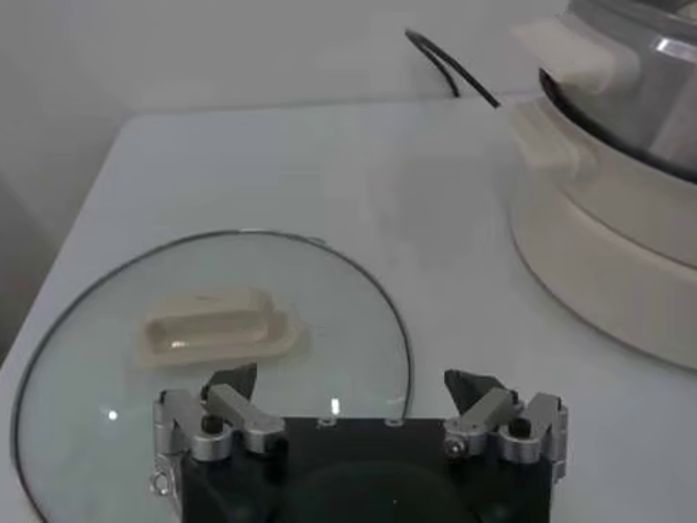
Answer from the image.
What depth does the camera see the point at x=359, y=90 at in centimeters? Digits only.
=> 63.3
How much farther from the viewer is the point at x=263, y=337 than the point at x=261, y=481 in centimeters? Digits only.
=> 18.8
Depth to the point at x=533, y=245, please. Measure in centimeters. Digits only.
=> 41.3
Pick the nearer of the point at x=3, y=374 and the point at x=457, y=159.
=> point at x=3, y=374
Camera distance of the point at x=179, y=365 in centimeters? Digits only.
=> 33.7
Estimate, in the real 3D scene, the distance from the point at x=3, y=374 to the point at x=533, y=245. Measure in centimeters. Digits only.
=> 43.7
